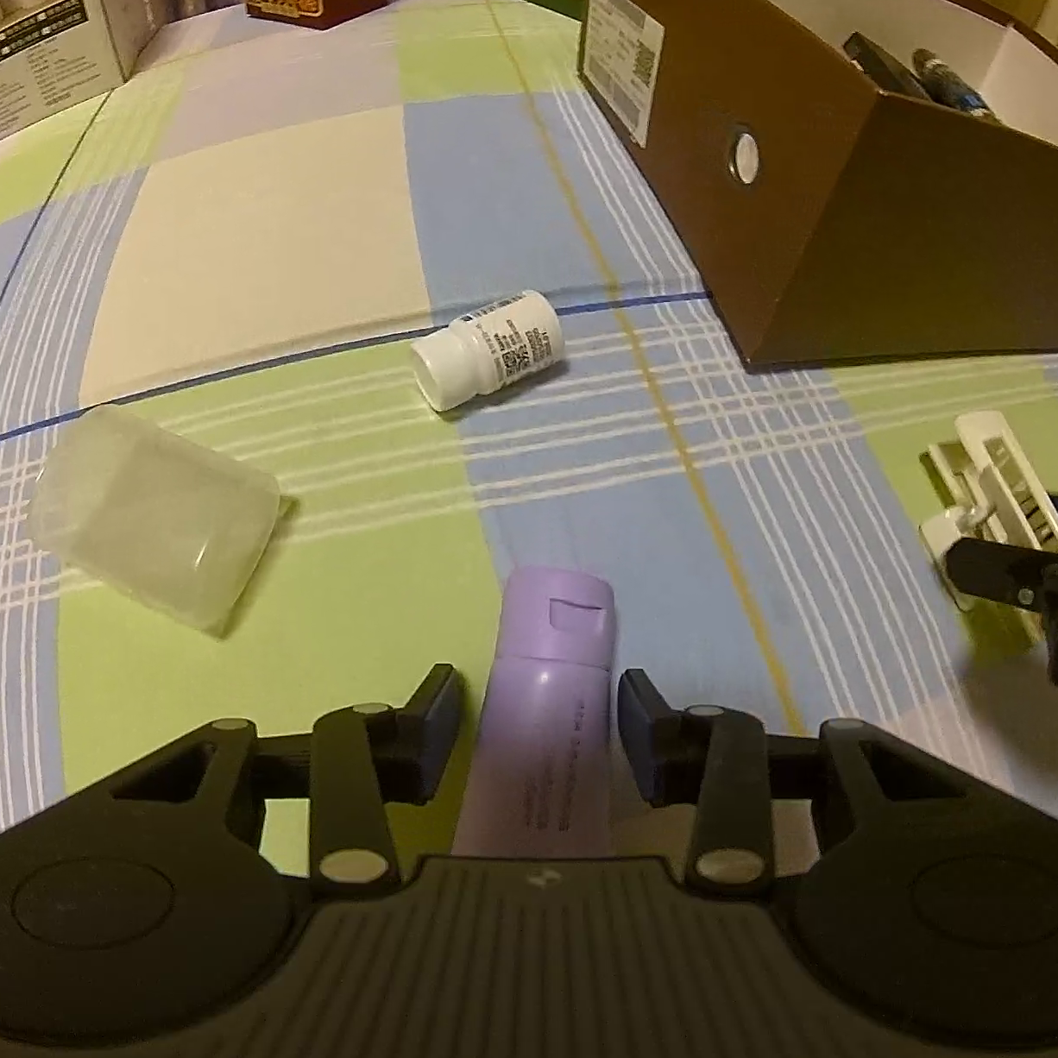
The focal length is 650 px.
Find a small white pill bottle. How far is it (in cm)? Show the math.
Location: (492, 350)
Opposite edges: (416, 381), (559, 319)
Size in pixels = sqrt((559 - 416)^2 + (381 - 319)^2) = 156 px
True size: about 5.0 cm
Distance = focal length * true size / size in pixels = 650 * 5.0 / 156 = 20.8 cm
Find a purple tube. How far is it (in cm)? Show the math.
Location: (548, 713)
Opposite edges: (483, 710), (610, 714)
Size in pixels = sqrt((610 - 483)^2 + (714 - 710)^2) = 127 px
True size: about 2.9 cm
Distance = focal length * true size / size in pixels = 650 * 2.9 / 127 = 14.8 cm
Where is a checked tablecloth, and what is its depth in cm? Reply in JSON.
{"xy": [302, 238], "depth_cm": 24.1}
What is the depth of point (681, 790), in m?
0.10
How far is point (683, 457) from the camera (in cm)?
20.9
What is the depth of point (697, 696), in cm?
17.4
